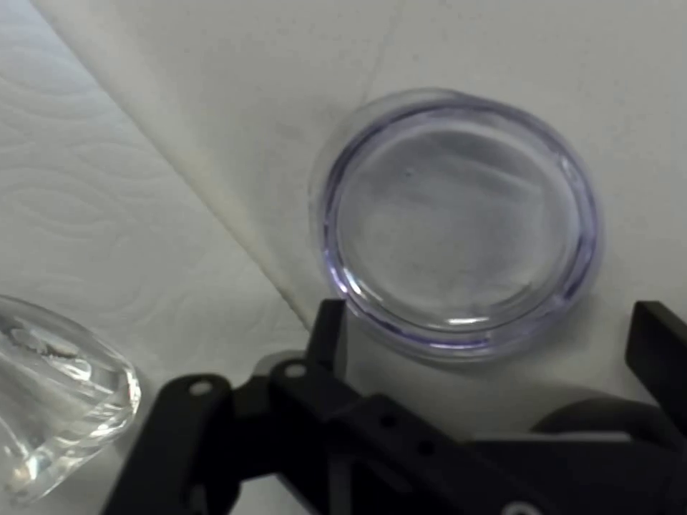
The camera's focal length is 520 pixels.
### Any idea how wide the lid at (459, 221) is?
3.4 inches

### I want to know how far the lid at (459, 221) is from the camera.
6.2 inches

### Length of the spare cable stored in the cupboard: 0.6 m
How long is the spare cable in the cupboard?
0.6 m

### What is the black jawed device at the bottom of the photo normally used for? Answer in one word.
Gripping

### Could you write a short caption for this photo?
A robot gripper hovers over a round, clear plastic dish on a pale surface.

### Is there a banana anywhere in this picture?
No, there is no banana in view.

